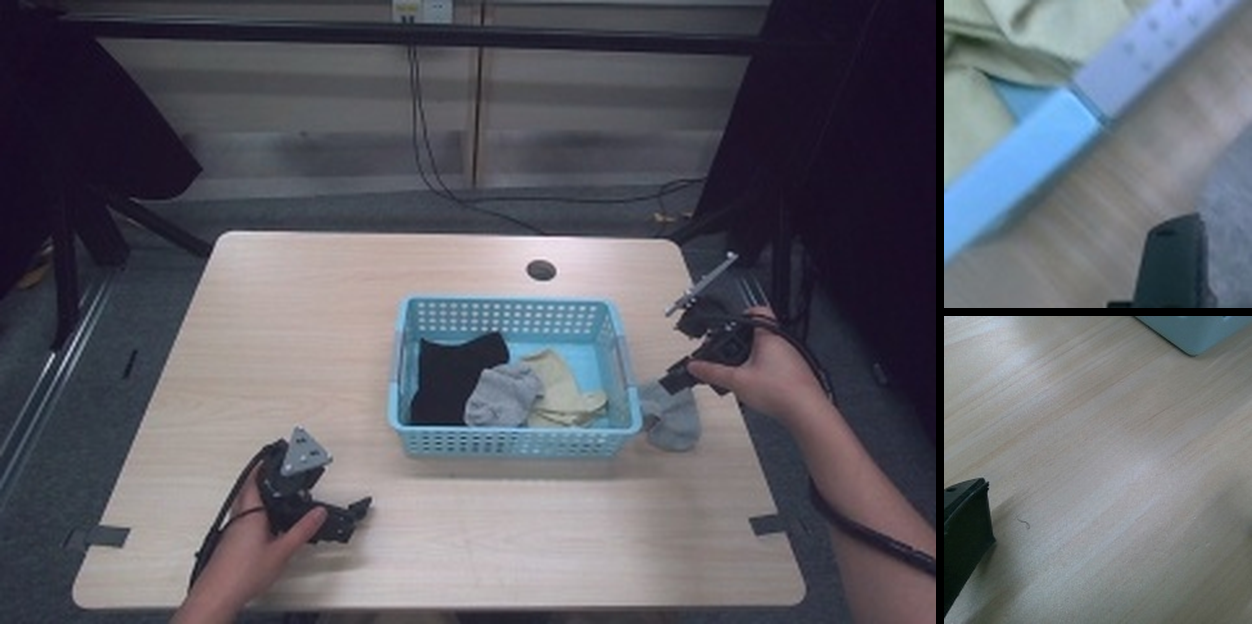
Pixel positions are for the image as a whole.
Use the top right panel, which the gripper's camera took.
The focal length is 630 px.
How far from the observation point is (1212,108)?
19.9 centimetres

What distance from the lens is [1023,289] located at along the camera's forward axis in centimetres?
20.4

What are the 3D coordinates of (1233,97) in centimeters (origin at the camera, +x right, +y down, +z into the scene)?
(4.3, -1.8, 19.9)

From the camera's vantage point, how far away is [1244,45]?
0.655 ft

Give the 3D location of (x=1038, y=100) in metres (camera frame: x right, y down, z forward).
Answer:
(-0.017, -0.016, 0.204)

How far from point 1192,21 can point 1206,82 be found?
0.08 meters

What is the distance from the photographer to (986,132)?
192mm

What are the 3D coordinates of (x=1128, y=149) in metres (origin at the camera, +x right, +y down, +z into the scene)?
(0.010, -0.001, 0.203)

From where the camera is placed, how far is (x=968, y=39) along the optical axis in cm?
20.0

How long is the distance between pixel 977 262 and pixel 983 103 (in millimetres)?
51

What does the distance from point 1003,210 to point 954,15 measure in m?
0.09

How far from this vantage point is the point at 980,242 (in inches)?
8.18

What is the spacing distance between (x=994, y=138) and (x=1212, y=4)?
9.2 centimetres

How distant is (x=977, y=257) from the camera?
20.8 centimetres

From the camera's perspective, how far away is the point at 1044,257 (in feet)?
0.67

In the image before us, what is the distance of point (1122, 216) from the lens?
20.1cm

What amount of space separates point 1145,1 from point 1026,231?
8.0 centimetres
